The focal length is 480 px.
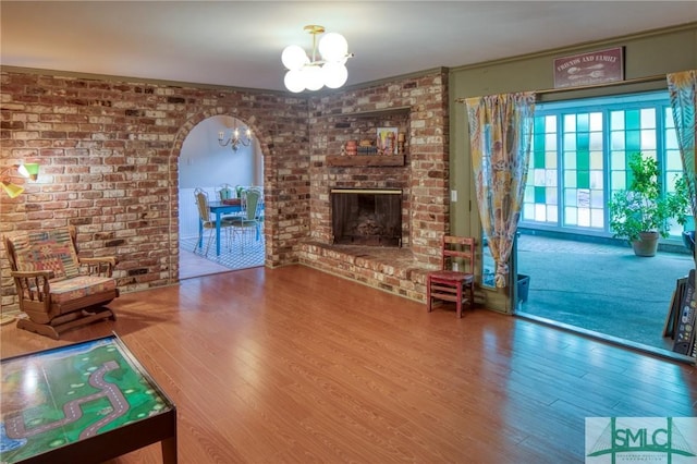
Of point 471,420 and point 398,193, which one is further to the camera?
point 398,193

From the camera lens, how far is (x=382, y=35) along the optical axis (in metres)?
3.60

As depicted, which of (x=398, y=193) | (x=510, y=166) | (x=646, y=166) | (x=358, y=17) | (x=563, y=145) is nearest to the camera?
(x=358, y=17)

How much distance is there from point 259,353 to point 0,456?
2.04 meters

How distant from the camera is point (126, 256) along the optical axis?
17.9 feet

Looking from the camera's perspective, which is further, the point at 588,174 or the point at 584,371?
the point at 588,174

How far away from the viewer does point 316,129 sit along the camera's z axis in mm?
6715

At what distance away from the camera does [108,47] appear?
155 inches

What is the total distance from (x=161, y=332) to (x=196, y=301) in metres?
0.97

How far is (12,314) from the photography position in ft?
15.6

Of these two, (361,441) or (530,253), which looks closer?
(361,441)

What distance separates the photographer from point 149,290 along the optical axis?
5590 millimetres

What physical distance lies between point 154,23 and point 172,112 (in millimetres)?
2499

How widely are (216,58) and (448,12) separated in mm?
2238

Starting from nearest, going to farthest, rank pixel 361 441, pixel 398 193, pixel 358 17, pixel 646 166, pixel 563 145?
1. pixel 361 441
2. pixel 358 17
3. pixel 398 193
4. pixel 646 166
5. pixel 563 145

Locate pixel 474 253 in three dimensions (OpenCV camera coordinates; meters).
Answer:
(1.26, 0.21, 4.82)

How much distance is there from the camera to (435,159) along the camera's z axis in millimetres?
5055

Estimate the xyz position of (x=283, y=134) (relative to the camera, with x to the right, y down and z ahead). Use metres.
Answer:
(-0.89, -1.34, 6.60)

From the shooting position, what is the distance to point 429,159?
5.12 m

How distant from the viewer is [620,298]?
5.23 meters

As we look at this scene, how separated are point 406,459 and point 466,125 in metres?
3.37

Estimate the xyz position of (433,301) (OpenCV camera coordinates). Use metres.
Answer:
(0.88, 0.71, 4.93)

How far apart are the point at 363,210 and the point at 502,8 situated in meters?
3.74
